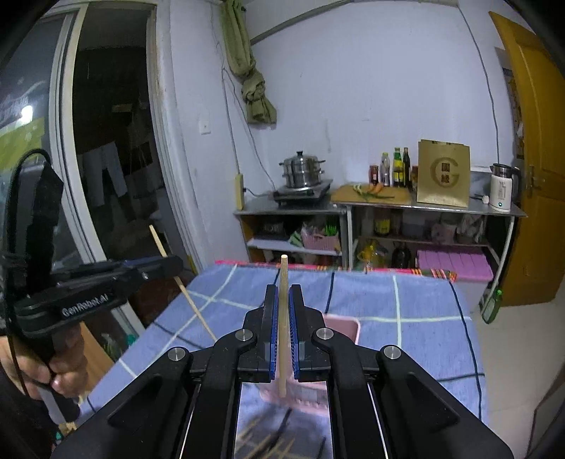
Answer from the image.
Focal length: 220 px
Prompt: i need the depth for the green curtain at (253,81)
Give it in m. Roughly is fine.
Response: 1.32 metres.

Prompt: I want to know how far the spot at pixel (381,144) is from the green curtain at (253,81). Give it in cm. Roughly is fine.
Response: 104 centimetres.

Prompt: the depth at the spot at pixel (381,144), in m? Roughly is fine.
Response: 1.27 metres.

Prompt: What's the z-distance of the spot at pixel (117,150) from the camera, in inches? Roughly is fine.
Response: 76 inches.

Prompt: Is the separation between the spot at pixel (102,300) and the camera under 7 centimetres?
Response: No.

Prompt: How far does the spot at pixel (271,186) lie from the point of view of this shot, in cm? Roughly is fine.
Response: 179 centimetres.

